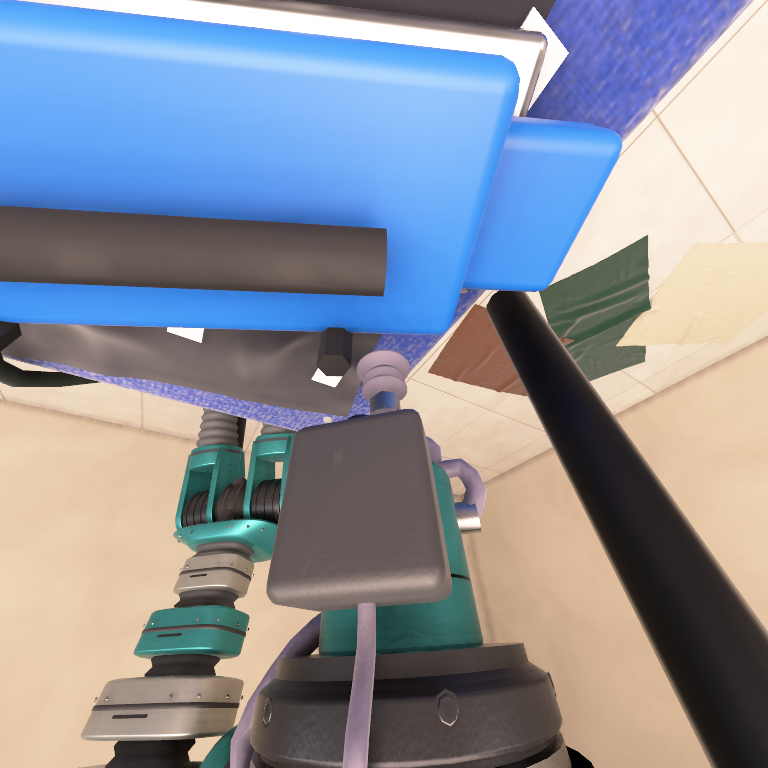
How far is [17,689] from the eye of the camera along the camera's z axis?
105.9 cm

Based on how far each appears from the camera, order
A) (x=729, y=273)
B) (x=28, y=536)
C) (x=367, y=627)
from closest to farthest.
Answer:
(x=367, y=627)
(x=729, y=273)
(x=28, y=536)

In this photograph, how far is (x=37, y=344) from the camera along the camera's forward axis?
232mm

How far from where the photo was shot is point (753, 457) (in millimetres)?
1345

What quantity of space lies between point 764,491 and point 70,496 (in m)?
3.266

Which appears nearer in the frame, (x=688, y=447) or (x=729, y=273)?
(x=729, y=273)

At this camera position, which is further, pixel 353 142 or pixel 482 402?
pixel 482 402

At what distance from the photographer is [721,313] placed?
51.58 inches

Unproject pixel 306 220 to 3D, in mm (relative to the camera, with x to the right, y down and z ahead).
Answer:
(-29, -60, 106)

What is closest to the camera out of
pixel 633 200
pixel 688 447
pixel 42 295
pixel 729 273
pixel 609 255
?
pixel 42 295

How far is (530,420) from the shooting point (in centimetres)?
189.5

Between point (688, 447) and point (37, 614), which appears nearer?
point (37, 614)

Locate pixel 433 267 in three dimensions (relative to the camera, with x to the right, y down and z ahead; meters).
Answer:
(0.021, -0.049, 0.122)

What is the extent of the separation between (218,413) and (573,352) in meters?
1.566

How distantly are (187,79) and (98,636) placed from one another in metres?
1.997

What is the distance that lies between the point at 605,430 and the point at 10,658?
6.762ft

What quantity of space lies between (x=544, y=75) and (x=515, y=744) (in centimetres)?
22.2

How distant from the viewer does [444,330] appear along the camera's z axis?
14.8cm

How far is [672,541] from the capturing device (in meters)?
0.116

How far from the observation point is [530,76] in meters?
0.125

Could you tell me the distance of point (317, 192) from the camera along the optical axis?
10.0 cm

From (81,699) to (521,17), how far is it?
6.875ft

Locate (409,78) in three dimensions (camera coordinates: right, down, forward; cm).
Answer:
(0.7, -8.6, 8.1)
